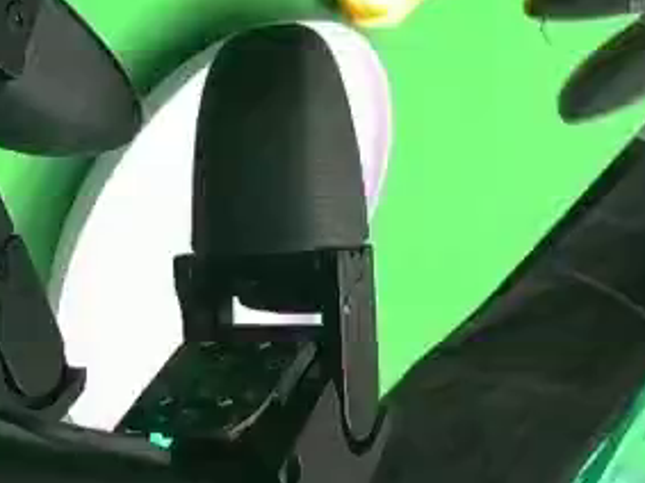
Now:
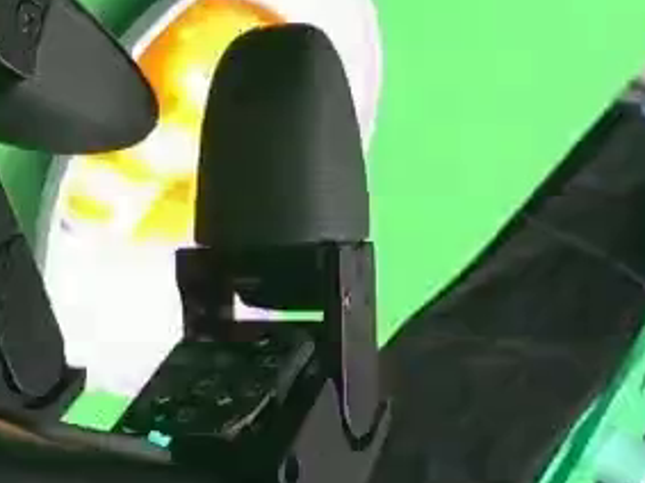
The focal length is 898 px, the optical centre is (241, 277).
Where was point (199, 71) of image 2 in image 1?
hidden
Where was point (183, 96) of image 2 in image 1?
hidden
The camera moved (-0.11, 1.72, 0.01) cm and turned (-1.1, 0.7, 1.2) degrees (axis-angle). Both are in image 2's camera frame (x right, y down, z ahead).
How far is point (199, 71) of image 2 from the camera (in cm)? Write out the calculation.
In image 1: hidden, so can't triangulate
Depth ≈ 29.7 cm
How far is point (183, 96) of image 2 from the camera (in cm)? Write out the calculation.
In image 1: hidden, so can't triangulate
Depth ≈ 29.9 cm
